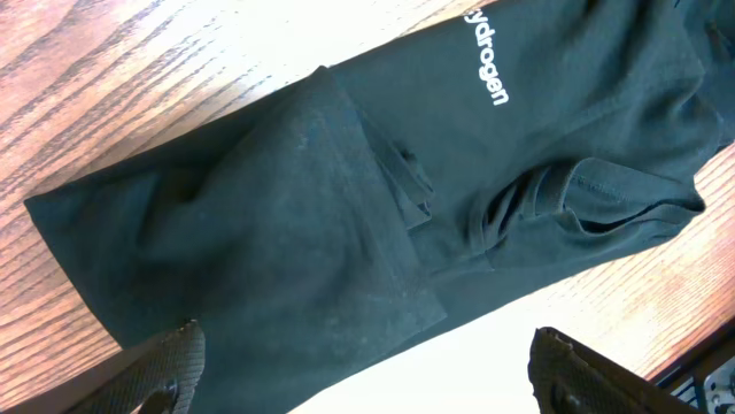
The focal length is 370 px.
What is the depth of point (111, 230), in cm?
18.4
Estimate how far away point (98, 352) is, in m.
0.208
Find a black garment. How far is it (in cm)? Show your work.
Location: (473, 162)
Edges: (106, 327), (700, 62)
Size in the image = √((700 − 106)² + (327 − 62)²) = 650 px
Physical size ≈ 40.7 cm
Depth = focal length × physical size / size in the image = 370 × 40.7 / 650 = 23.2 cm
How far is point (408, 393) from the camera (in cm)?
28.2
